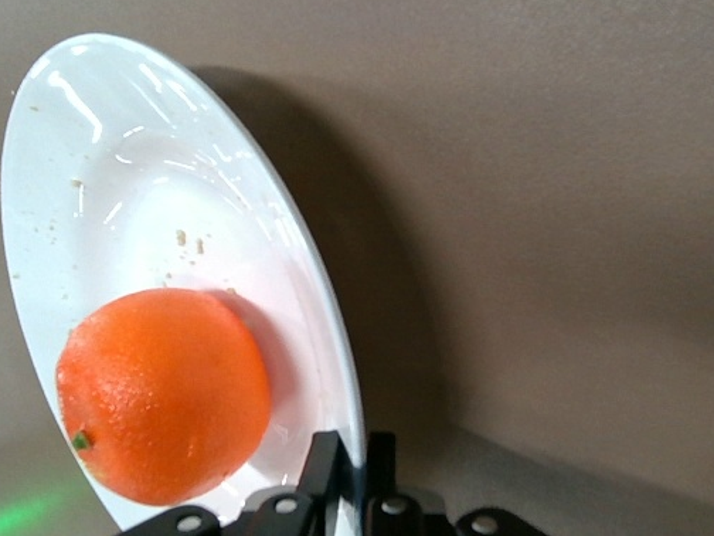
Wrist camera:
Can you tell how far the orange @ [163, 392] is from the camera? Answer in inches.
6.7 inches

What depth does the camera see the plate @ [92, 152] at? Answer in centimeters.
21.5 centimeters

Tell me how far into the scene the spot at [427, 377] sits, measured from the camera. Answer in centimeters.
16.4 centimeters

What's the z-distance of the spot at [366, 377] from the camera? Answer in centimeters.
18.0 centimeters

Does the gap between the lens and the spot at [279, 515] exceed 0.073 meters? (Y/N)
Y

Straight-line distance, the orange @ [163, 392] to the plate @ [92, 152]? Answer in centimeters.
10.2 centimeters

